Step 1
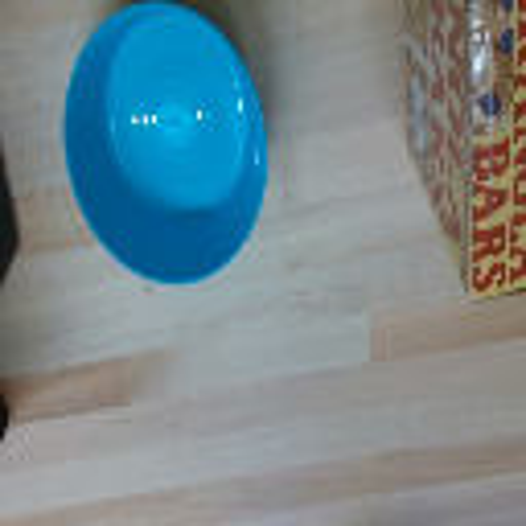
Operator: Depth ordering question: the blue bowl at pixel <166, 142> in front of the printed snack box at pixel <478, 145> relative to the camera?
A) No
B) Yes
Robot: A) No
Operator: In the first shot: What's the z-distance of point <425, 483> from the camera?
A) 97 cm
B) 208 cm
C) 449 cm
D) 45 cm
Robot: D) 45 cm
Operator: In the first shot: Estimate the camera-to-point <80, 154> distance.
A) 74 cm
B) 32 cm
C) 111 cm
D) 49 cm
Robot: B) 32 cm
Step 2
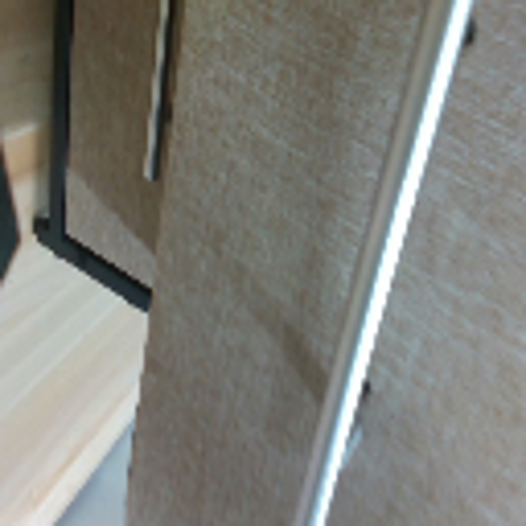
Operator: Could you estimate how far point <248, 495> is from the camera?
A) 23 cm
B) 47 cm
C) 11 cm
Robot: A) 23 cm
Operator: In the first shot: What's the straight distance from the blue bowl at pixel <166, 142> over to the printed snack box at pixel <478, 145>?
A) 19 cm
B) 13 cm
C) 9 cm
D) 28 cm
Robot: A) 19 cm
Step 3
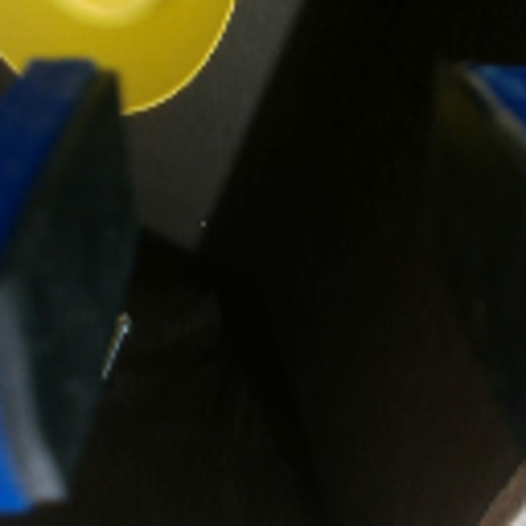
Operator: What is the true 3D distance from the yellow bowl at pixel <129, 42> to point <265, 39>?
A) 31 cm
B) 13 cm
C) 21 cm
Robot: B) 13 cm
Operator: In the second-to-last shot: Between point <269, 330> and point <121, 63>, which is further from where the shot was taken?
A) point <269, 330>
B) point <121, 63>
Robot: B) point <121, 63>
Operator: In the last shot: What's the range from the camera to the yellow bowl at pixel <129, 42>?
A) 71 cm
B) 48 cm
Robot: B) 48 cm
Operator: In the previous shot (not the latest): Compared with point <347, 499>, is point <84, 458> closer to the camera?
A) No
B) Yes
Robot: A) No
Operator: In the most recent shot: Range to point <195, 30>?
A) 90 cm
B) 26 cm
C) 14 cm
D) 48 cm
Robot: D) 48 cm
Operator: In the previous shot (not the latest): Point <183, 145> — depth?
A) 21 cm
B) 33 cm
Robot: A) 21 cm
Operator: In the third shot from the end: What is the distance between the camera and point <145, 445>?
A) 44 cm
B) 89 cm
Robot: A) 44 cm
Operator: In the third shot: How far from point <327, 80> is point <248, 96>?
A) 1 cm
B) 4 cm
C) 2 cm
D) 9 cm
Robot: D) 9 cm
